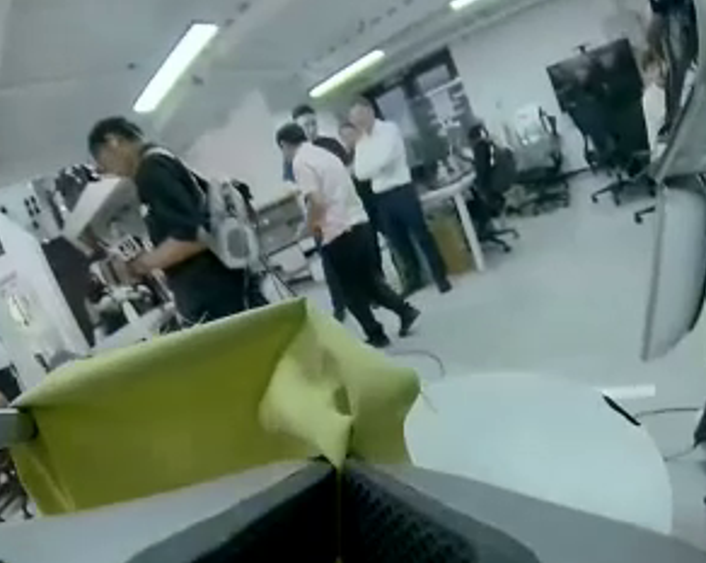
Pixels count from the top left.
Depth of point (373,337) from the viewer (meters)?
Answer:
2.54
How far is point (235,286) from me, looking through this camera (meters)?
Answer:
1.27
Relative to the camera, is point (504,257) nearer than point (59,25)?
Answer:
nope
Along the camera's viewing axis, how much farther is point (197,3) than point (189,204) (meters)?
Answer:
1.13
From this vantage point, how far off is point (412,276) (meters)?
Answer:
3.13
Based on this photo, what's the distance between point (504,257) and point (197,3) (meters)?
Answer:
3.30
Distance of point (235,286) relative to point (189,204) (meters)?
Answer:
0.33
